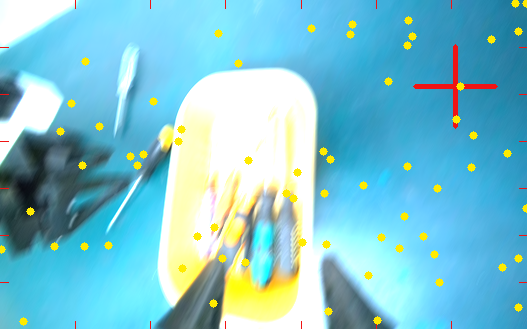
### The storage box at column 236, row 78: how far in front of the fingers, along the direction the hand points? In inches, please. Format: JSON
{"value_in": 7.2}

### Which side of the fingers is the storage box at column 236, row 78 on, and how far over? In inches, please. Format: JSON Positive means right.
{"right_in": -1.6}

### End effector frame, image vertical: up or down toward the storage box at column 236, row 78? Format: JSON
{"value": "up"}

